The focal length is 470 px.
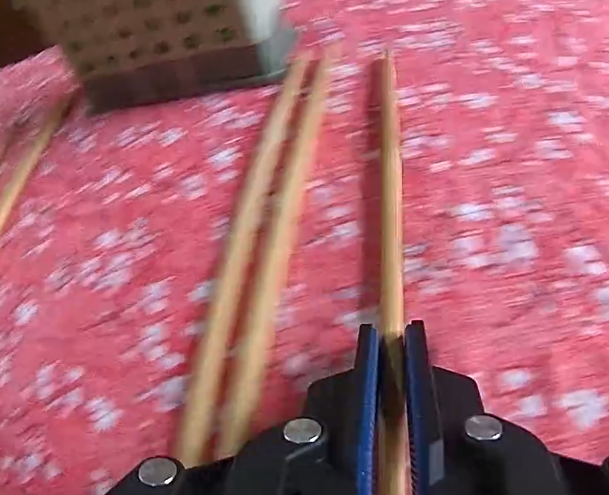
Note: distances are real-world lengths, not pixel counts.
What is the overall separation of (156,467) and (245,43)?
18.9 centimetres

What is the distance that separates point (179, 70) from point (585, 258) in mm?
203

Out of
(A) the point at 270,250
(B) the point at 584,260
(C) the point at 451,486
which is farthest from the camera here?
(A) the point at 270,250

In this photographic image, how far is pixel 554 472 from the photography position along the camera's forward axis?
59mm

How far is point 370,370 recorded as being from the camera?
0.097 m

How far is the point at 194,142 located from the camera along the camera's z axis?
20.9 cm

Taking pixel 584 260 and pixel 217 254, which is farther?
pixel 217 254

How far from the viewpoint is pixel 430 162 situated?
0.165 meters

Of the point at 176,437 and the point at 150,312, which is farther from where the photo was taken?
the point at 150,312

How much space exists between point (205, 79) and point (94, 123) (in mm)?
77

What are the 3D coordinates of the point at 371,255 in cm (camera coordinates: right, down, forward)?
(2.1, 0.3, 14.8)

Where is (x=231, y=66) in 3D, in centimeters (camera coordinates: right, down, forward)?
(-3.9, -8.8, 21.9)

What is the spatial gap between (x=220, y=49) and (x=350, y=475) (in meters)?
0.198

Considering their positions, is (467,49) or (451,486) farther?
(467,49)

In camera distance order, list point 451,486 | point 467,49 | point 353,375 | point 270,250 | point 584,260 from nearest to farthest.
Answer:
point 451,486 → point 353,375 → point 584,260 → point 270,250 → point 467,49

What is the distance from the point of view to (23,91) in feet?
1.048

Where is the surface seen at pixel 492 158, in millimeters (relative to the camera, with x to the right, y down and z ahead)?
(68, -32, 159)

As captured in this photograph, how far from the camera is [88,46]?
217mm

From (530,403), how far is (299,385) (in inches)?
2.49

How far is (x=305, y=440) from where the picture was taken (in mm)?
77

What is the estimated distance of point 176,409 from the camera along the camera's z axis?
13.4 centimetres

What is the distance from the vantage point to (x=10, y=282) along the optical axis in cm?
19.0

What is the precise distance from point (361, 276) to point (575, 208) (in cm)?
7.5
